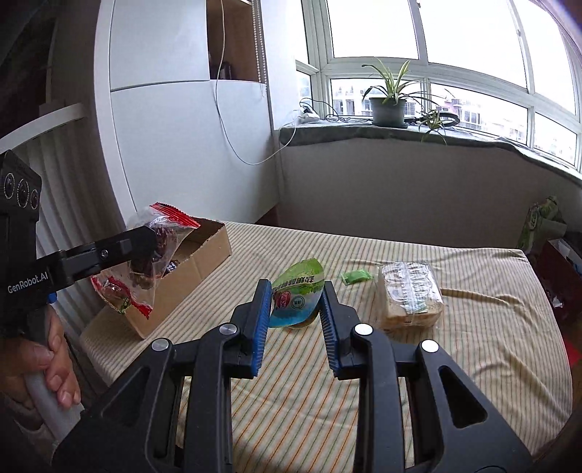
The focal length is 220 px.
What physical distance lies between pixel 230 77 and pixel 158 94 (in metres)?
0.468

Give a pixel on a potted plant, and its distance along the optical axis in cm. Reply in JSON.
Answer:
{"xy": [389, 102], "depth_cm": 66.6}

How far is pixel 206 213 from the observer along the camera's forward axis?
60.3 centimetres

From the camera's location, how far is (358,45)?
1068 millimetres

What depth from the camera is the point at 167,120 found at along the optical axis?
42.0cm

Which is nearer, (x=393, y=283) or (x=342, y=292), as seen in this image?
(x=393, y=283)

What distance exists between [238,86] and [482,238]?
1.056 metres

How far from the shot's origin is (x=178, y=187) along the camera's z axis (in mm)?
496

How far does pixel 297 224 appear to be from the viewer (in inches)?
39.57

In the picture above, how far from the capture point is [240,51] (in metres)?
0.664

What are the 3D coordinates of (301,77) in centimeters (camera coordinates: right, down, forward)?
(6.0, -93.2, 114.3)

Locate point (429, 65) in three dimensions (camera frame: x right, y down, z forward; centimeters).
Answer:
(87.7, -104.6, 93.3)

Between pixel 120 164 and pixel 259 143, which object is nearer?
pixel 120 164

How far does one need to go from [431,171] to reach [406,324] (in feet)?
2.065

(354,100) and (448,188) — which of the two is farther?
(354,100)

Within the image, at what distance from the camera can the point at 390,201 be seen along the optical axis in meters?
0.763

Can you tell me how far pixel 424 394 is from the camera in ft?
0.152

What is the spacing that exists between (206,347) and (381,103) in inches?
34.29
